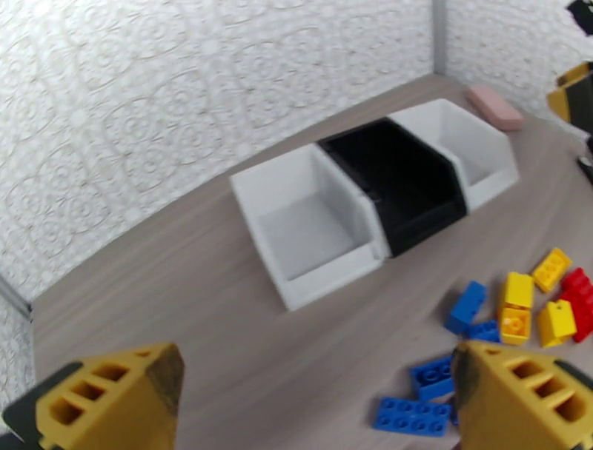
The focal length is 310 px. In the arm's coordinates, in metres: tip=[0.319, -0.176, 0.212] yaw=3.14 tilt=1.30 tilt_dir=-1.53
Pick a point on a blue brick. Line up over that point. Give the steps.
Blue brick: pixel (431, 378)
Where the gripper would land: (347, 429)
Offset right in the picture ≈ 0.079 m
Offset up in the picture ≈ 0.036 m
Picture right, in the arm's axes = (cos(yaw), sin(yaw)) = (cos(3.14), sin(3.14)) = (-1.000, 0.002)
Picture up, in the arm's axes = (-sin(yaw), cos(yaw)) = (-0.002, -1.000)
Move = offset right · picture right + offset up · picture up = 0.079 · (-1.000, 0.002) + 0.036 · (-0.002, -1.000) = (-0.079, -0.036) m
Goal = tip + move = (0.319, -0.176) + (-0.079, -0.036) = (0.240, -0.212) m
Distance to move = √((-0.079)² + (-0.036)²) = 0.087 m
Already lined up (within 0.02 m)? 0.087 ≥ 0.02, so no
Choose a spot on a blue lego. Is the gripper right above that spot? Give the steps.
Blue lego: pixel (400, 416)
Where the gripper would land: (347, 429)
Offset right in the picture ≈ 0.047 m
Offset up in the picture ≈ 0.004 m
Picture right, in the arm's axes = (cos(yaw), sin(yaw)) = (cos(3.14), sin(3.14)) = (-1.000, 0.002)
Picture up, in the arm's axes = (-sin(yaw), cos(yaw)) = (-0.002, -1.000)
Move = offset right · picture right + offset up · picture up = 0.047 · (-1.000, 0.002) + 0.004 · (-0.002, -1.000) = (-0.047, -0.004) m
Goal = tip + move = (0.319, -0.176) + (-0.047, -0.004) = (0.272, -0.180) m
Distance to move = √((-0.047)² + (-0.004)²) = 0.047 m
Lined up (within 0.02 m)? 0.047 ≥ 0.02, so no
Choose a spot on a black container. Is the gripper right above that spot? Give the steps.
Black container: pixel (411, 181)
Where the gripper would land: (347, 429)
Offset right in the picture ≈ 0.117 m
Offset up in the picture ≈ 0.312 m
Picture right, in the arm's axes = (cos(yaw), sin(yaw)) = (cos(3.14), sin(3.14)) = (-1.000, 0.002)
Picture up, in the arm's axes = (-sin(yaw), cos(yaw)) = (-0.002, -1.000)
Move = offset right · picture right + offset up · picture up = 0.117 · (-1.000, 0.002) + 0.312 · (-0.002, -1.000) = (-0.118, -0.312) m
Goal = tip + move = (0.319, -0.176) + (-0.118, -0.312) = (0.201, -0.488) m
Distance to move = √((-0.118)² + (-0.312)²) = 0.334 m
Lined up (within 0.02 m)? 0.334 ≥ 0.02, so no
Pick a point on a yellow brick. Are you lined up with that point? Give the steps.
Yellow brick: pixel (557, 263)
Where the gripper would land: (347, 429)
Offset right in the picture ≈ 0.277 m
Offset up in the picture ≈ 0.130 m
Picture right, in the arm's axes = (cos(yaw), sin(yaw)) = (cos(3.14), sin(3.14)) = (-1.000, 0.002)
Picture up, in the arm's axes = (-sin(yaw), cos(yaw)) = (-0.002, -1.000)
Move = offset right · picture right + offset up · picture up = 0.277 · (-1.000, 0.002) + 0.130 · (-0.002, -1.000) = (-0.277, -0.129) m
Goal = tip + move = (0.319, -0.176) + (-0.277, -0.129) = (0.042, -0.305) m
Distance to move = √((-0.277)² + (-0.129)²) = 0.306 m
Lined up (within 0.02 m)? 0.306 ≥ 0.02, so no
